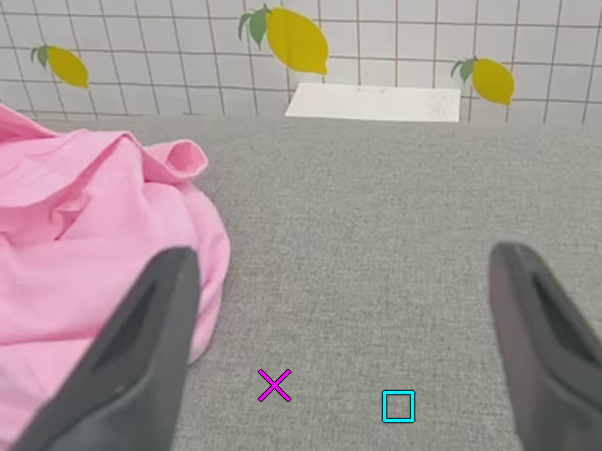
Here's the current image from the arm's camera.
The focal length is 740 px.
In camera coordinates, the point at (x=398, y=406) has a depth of 0.271 metres.
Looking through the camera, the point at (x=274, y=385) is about 0.283 metres away.
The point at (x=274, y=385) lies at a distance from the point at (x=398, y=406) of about 0.048 metres.
